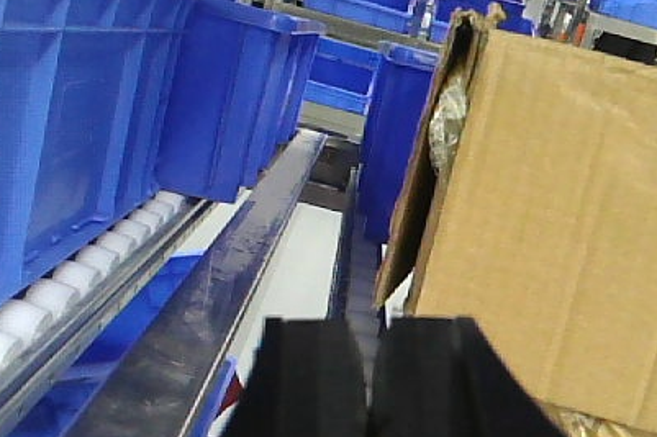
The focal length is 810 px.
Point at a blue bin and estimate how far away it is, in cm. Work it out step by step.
Location: (407, 69)
Edges: (372, 239), (410, 48)
Size in the image = sqrt((410 - 372)^2 + (239 - 48)^2) = 195 px
Physical size: about 16.3 cm
Depth = focal length * physical size / size in the image = 810 * 16.3 / 195 = 67.7 cm
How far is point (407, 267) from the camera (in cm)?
40.6
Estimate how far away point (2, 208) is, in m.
0.368
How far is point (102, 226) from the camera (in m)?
0.509
